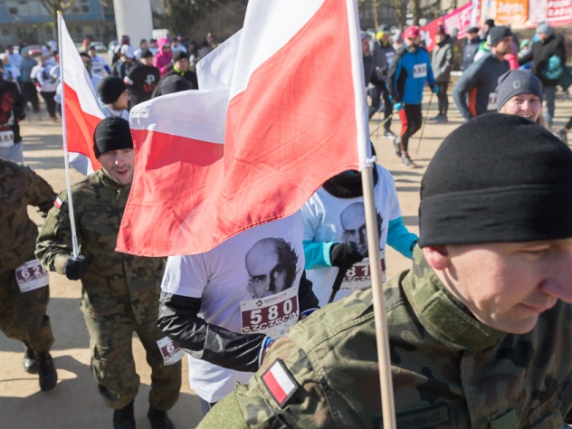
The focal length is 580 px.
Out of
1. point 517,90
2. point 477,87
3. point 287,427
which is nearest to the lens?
point 287,427

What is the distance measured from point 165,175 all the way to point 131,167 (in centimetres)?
113

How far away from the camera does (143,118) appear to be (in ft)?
6.97

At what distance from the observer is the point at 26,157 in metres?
11.7

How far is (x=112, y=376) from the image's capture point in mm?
3366

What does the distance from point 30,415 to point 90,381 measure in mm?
481

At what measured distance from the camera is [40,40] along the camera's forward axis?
232ft

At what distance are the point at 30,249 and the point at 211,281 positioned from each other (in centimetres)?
227

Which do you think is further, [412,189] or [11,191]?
[412,189]

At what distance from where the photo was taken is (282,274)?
249cm

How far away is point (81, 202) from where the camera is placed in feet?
10.5

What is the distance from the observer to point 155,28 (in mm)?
39123

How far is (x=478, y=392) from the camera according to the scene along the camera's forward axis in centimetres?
132

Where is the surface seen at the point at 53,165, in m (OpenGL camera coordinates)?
(-4.45, 0.95, -11.08)

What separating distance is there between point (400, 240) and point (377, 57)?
1068 centimetres

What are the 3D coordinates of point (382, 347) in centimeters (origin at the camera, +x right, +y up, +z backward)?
(20, -28, -120)

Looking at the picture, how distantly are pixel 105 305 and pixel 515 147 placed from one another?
8.78ft

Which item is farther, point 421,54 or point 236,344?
point 421,54

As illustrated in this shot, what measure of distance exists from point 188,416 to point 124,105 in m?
3.41

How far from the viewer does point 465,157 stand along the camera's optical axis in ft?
3.99

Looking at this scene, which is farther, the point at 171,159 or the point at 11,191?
the point at 11,191

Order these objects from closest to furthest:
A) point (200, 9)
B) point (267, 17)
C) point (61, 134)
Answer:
1. point (267, 17)
2. point (61, 134)
3. point (200, 9)

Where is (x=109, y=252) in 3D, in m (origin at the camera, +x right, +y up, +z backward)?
(-0.99, -0.21, -3.23)
